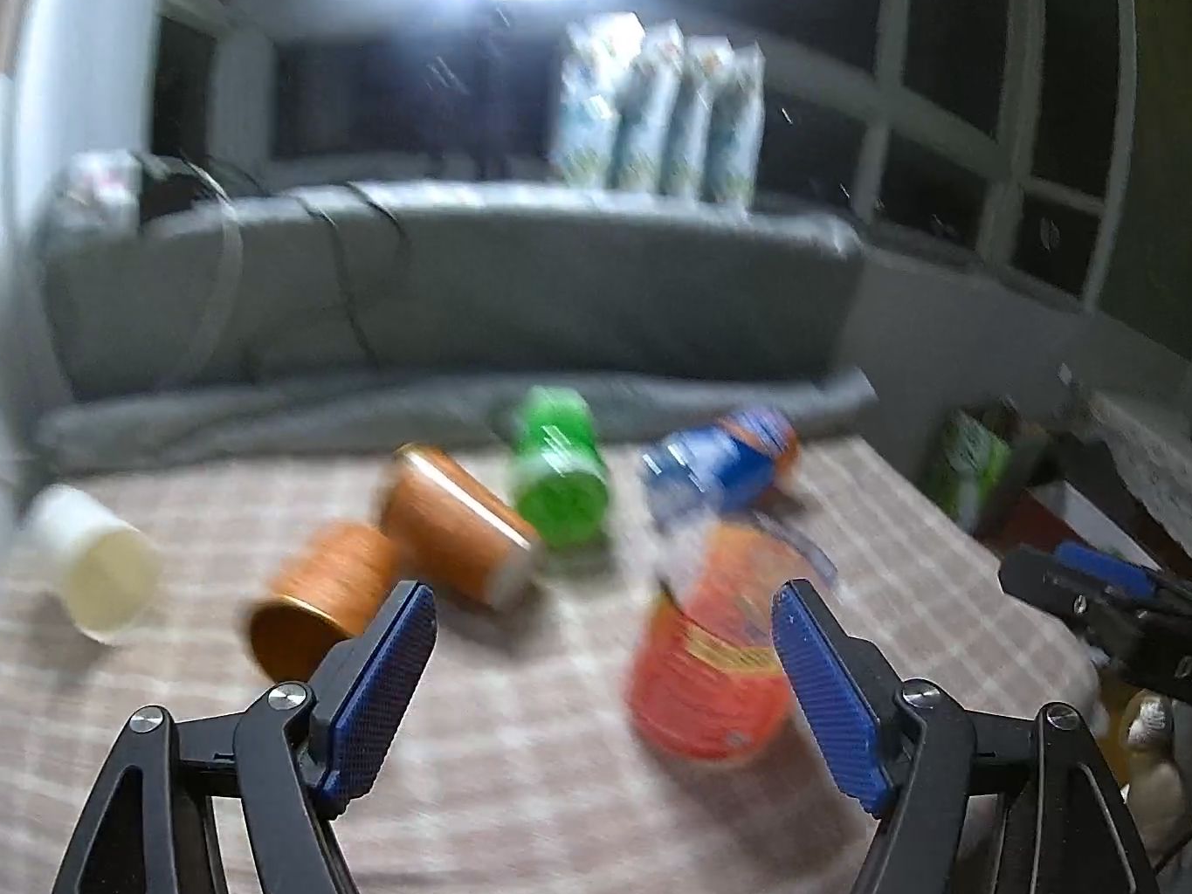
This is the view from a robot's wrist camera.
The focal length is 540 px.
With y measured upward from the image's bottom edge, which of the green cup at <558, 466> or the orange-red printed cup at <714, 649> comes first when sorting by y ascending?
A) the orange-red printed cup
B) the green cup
A)
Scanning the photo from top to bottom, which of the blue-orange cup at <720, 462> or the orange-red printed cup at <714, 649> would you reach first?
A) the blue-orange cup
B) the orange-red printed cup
A)
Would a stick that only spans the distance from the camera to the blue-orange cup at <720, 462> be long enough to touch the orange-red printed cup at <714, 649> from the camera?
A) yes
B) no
A)
